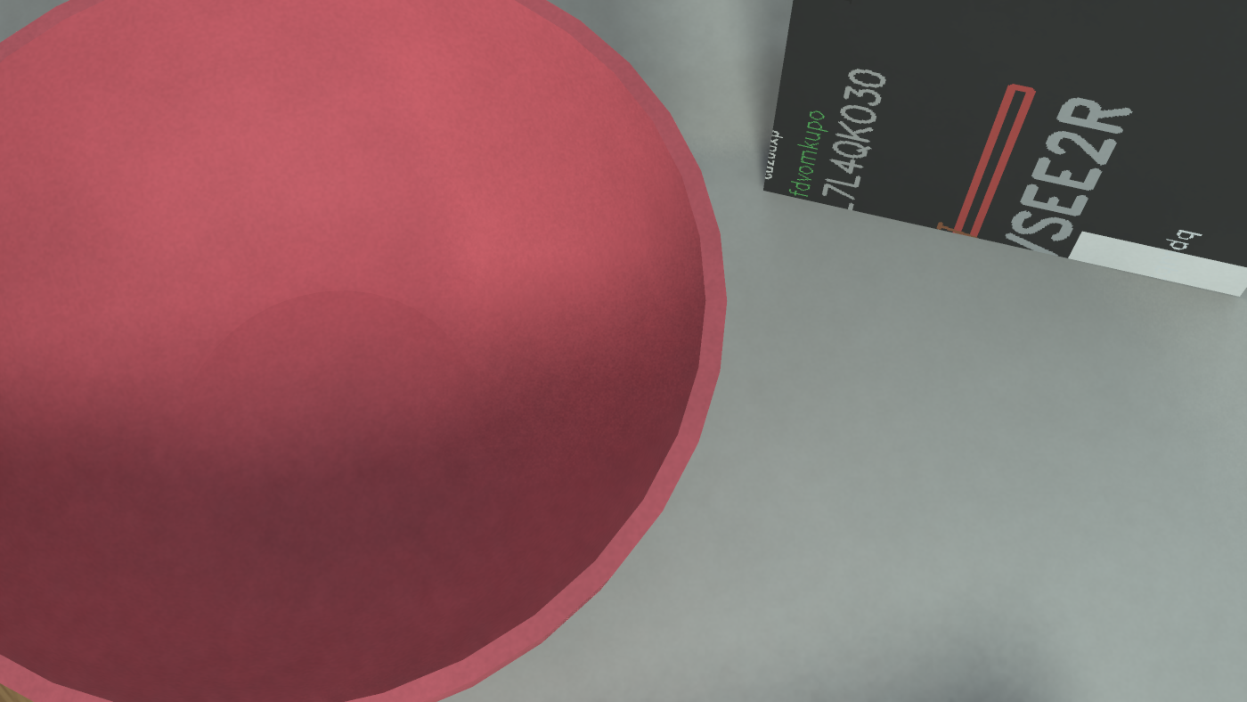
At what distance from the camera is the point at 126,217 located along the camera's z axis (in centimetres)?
26.1

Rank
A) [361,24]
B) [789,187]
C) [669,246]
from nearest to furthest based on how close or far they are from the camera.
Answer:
[669,246] < [361,24] < [789,187]

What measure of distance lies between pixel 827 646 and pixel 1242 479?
0.077m

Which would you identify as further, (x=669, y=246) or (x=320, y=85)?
(x=320, y=85)

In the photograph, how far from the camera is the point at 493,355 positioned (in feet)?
0.866

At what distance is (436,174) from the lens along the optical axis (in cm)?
26.8

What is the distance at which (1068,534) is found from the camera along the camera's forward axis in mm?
255

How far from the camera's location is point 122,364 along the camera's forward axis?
0.260 m

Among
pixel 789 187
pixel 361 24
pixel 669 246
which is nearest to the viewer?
pixel 669 246

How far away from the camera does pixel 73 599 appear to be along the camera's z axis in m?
0.229

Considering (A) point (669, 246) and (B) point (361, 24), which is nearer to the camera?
(A) point (669, 246)

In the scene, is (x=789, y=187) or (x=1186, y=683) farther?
(x=789, y=187)

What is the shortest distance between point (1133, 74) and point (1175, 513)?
2.93 inches

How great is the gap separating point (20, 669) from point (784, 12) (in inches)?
7.31

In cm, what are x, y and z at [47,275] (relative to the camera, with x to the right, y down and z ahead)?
(-9.4, -1.2, 25.3)

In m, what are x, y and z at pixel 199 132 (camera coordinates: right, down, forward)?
(-0.072, -0.037, 0.262)

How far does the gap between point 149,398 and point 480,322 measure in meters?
0.057

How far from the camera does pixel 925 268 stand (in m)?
0.277

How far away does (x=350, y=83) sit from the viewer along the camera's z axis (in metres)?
0.263

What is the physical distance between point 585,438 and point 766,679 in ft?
0.155

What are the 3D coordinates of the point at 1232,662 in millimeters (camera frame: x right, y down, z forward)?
(96, 49, 246)

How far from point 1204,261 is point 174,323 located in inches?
7.00

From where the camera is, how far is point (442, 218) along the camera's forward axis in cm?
26.9
